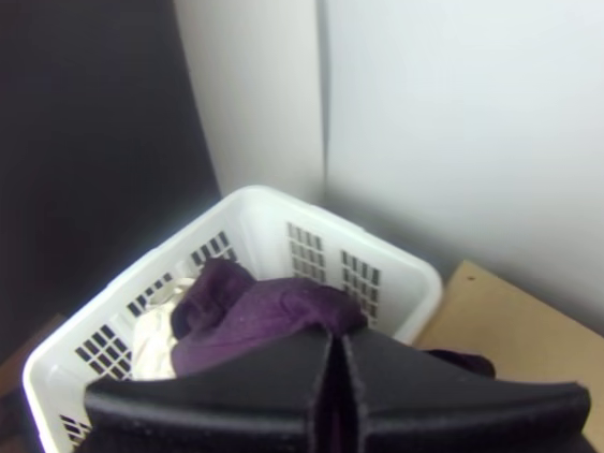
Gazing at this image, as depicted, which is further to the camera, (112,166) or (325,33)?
(112,166)

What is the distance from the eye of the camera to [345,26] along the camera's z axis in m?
0.582

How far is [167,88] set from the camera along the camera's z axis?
1.036 m

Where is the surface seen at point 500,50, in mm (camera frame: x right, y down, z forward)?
(267, -245, 415)

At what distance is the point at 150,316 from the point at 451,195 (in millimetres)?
546

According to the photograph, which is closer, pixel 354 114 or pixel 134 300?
pixel 134 300

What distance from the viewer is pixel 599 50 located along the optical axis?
12.07 inches

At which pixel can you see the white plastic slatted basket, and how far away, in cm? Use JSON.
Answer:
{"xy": [259, 229], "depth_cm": 70.6}

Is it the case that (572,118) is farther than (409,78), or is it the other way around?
(409,78)

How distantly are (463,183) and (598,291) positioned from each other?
303 millimetres

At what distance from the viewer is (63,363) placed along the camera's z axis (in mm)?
497

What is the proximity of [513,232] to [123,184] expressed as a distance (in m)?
1.042

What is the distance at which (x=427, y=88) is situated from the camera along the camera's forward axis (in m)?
0.539

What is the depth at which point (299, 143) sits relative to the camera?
0.854 m

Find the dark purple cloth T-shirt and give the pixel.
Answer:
[275,309]

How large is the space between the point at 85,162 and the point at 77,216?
0.161 m

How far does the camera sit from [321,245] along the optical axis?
626mm

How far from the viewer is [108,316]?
551 mm

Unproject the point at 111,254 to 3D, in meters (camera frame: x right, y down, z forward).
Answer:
(-0.628, 0.090, 1.098)
